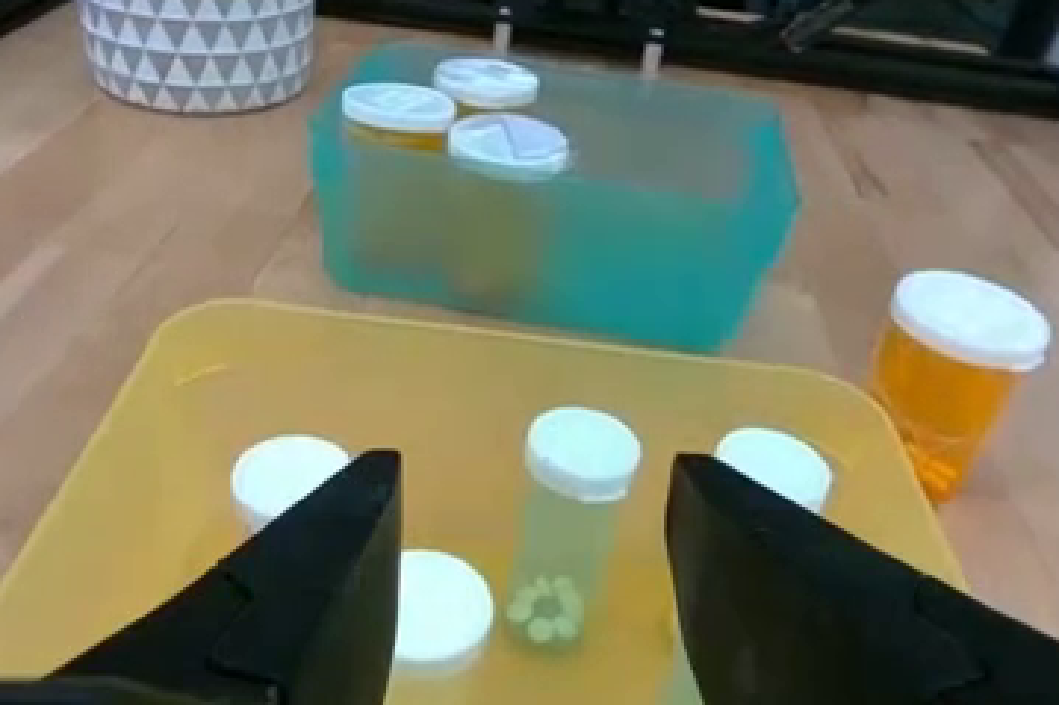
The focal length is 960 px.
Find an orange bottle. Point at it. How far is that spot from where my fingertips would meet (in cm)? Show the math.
Where the fingertips would meet: at (539, 506), depth ≈ 11.0 cm
Orange bottle: at (960, 381), depth ≈ 29.1 cm
Forward = object depth − fingertip depth = 29.1 − 11.0 = 18.1 cm
Right of the fingertips ≈ 14.6 cm
Down from the fingertips ≈ -0.6 cm
Total distance = √(forward² + right² + down²) = √(18.1² + 14.6² + (-0.6)²) = 23.3 cm
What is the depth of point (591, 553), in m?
0.234
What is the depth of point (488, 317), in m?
0.394
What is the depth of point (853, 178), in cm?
55.3
